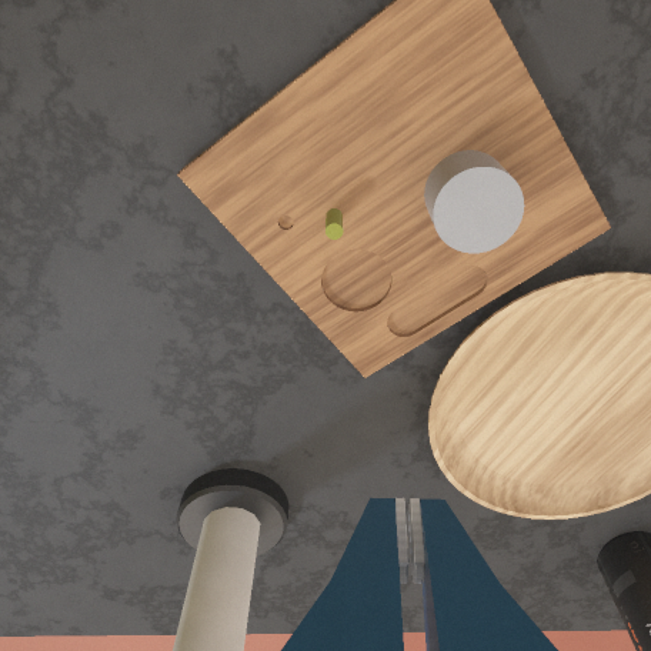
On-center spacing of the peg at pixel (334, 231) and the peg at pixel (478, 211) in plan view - 8.2 cm
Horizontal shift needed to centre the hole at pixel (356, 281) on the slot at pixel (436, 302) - 5.7 cm
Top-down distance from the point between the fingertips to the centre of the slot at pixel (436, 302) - 9.5 cm
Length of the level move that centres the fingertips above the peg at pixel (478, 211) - 6.4 cm
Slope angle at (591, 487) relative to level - 22°
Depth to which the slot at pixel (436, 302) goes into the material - 0.4 cm
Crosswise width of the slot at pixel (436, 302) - 2.5 cm
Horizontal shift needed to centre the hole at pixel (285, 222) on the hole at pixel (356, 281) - 6.0 cm
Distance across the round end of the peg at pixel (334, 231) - 1.0 cm
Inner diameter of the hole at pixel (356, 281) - 4.6 cm
